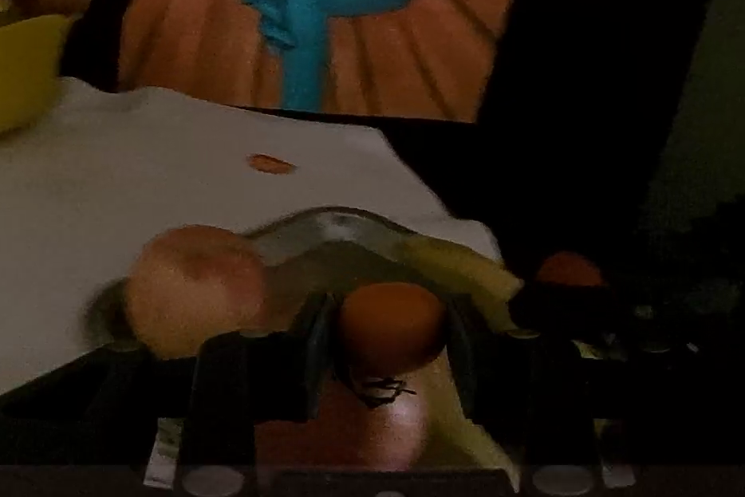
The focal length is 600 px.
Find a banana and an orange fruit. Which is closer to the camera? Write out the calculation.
Banana: at (463, 265), depth ~ 28.5 cm
Orange fruit: at (391, 319), depth ~ 14.2 cm
Compare the depths: 14.2 < 28.5
Closer to the camera: orange fruit
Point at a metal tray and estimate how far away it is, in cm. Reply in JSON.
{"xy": [335, 228], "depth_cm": 37.0}
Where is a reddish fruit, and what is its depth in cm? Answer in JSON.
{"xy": [383, 425], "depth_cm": 16.4}
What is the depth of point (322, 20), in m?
0.838
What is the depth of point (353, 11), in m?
0.853
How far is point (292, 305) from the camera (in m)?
0.298
